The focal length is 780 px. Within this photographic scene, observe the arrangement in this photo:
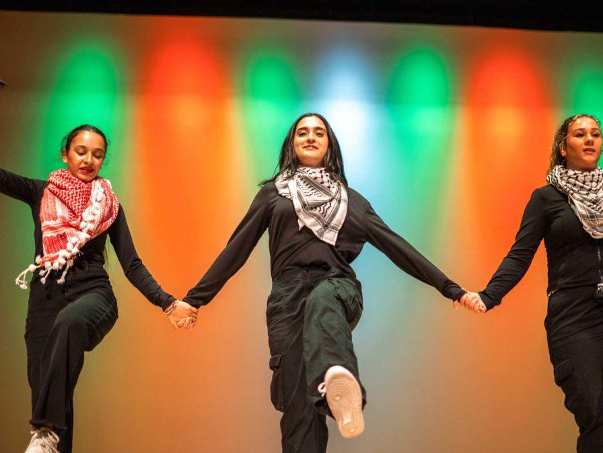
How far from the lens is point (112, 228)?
12.0 feet

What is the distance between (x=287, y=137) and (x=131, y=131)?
53.7 inches

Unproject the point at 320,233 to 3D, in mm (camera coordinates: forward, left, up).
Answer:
(3310, -82, -30)

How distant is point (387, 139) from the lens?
4.79 metres

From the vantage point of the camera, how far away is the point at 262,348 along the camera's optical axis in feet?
14.8

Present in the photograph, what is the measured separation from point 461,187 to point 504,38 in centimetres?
103

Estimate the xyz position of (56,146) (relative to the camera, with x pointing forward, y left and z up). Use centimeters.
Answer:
(470, 147, 48)

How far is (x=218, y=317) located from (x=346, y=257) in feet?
4.66

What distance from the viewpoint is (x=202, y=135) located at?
15.6ft

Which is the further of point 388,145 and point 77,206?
point 388,145

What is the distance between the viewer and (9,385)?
442 centimetres

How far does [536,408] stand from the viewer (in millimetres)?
4463

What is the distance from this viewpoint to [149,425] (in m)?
4.41

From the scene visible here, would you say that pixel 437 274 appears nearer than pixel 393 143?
Yes

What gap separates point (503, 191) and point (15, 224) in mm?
2922

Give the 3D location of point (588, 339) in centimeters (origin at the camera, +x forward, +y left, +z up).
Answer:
(320, -119, -47)

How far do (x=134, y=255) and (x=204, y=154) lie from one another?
126 cm

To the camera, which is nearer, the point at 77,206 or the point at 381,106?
the point at 77,206

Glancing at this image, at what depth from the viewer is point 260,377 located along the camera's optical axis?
449cm

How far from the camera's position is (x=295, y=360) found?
302 centimetres

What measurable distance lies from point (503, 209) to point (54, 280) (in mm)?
2670
